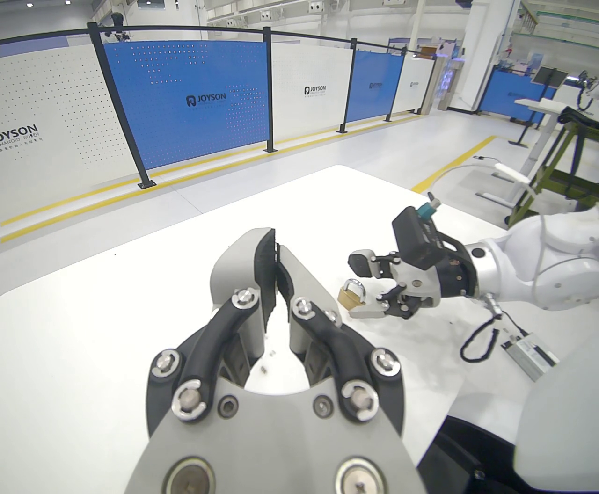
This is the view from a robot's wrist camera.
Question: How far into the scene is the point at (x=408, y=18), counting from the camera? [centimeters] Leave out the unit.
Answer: 475.8

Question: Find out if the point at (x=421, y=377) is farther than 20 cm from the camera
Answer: Yes

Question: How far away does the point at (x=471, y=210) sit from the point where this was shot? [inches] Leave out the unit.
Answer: 75.7

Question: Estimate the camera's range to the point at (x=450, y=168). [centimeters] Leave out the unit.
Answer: 254.8

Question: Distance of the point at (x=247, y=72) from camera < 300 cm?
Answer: Yes

